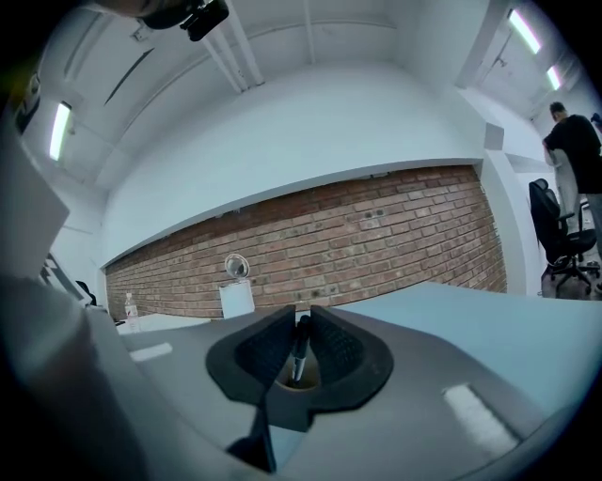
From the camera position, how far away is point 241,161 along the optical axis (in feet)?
2.470

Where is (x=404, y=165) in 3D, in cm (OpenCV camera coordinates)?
(58.1, -41.3, 65.0)

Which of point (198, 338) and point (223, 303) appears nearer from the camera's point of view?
point (198, 338)

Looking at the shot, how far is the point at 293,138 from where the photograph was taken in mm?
727

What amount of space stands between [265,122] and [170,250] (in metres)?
1.209

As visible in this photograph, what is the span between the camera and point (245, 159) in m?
0.751

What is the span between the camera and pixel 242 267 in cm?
66.2

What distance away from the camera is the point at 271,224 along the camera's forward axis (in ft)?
2.629

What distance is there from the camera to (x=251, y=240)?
31.60 inches

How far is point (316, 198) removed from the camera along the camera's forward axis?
78.4cm

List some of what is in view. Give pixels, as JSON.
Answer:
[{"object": "pen", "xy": [298, 349]}]

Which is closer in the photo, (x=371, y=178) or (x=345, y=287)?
(x=345, y=287)

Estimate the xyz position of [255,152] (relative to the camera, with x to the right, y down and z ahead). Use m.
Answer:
(-0.279, -0.512, 0.747)

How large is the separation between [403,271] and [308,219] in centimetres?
58.8

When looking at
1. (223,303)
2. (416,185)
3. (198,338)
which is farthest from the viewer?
(416,185)

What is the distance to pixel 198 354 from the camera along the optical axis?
0.034 metres

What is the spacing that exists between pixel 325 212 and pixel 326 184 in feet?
0.577

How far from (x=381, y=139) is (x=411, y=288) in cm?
82.7
